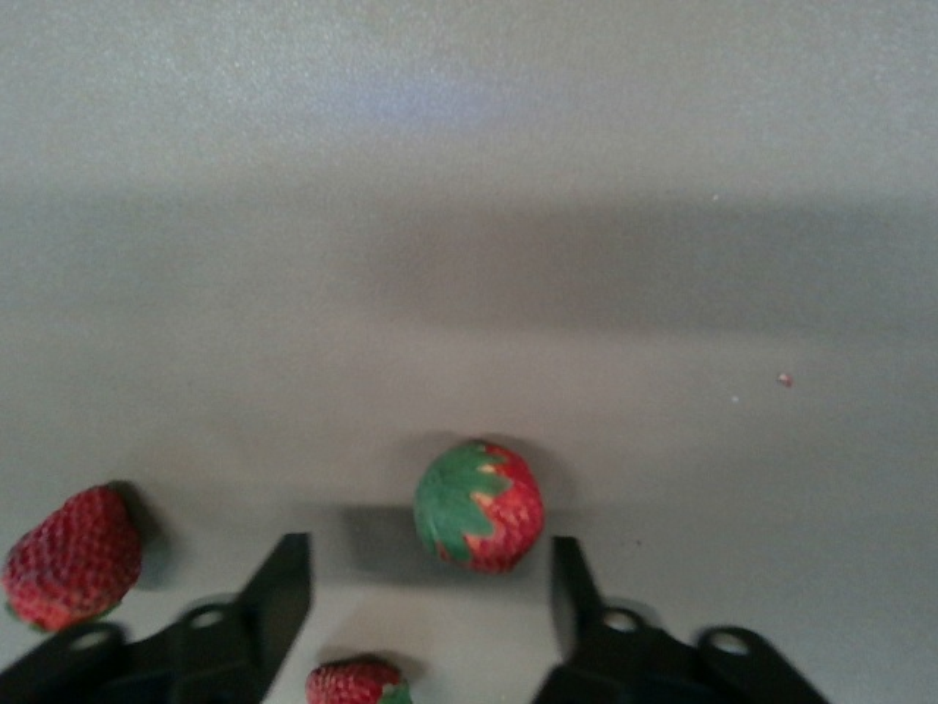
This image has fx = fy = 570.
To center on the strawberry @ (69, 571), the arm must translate left.
